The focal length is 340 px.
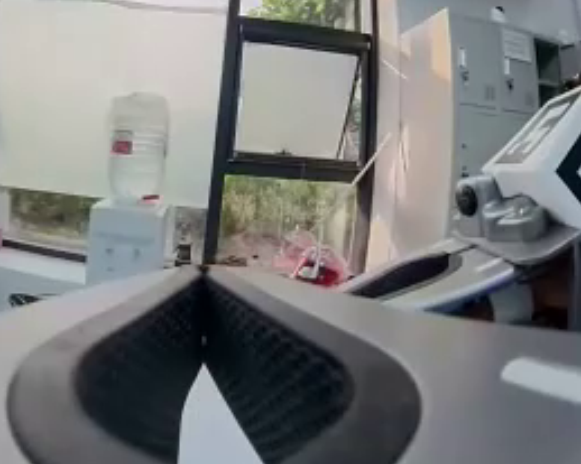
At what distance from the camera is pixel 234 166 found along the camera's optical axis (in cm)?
188.0

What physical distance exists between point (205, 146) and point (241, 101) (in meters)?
0.345

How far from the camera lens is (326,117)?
6.669 ft

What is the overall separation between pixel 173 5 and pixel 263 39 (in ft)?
1.940

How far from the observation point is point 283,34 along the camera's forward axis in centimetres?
176.4

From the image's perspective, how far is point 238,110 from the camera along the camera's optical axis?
186.5cm

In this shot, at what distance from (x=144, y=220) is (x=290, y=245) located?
103.5 centimetres

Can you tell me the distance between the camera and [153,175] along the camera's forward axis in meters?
1.318

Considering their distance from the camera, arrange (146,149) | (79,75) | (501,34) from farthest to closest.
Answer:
(79,75)
(501,34)
(146,149)

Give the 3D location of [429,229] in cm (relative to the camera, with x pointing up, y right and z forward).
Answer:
(-1.1, 62.6, 159.2)

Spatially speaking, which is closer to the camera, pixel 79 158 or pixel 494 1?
pixel 79 158

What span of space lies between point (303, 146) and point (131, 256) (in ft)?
3.963

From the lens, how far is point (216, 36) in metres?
1.694

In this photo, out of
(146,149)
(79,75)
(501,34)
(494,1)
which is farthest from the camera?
(494,1)

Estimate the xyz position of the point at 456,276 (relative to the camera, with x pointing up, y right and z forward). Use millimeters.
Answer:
(-24, 78, 168)

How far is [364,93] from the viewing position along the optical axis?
200.5 cm

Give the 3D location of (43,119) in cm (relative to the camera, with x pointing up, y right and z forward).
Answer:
(56.4, -141.8, 155.2)

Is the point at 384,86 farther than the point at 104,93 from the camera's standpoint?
Yes

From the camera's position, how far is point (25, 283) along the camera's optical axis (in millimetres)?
1455

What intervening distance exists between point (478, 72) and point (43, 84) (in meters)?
2.326

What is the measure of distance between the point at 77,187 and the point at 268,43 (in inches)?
56.65

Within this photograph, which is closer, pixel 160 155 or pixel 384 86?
pixel 160 155

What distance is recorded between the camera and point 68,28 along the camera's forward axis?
1.445m
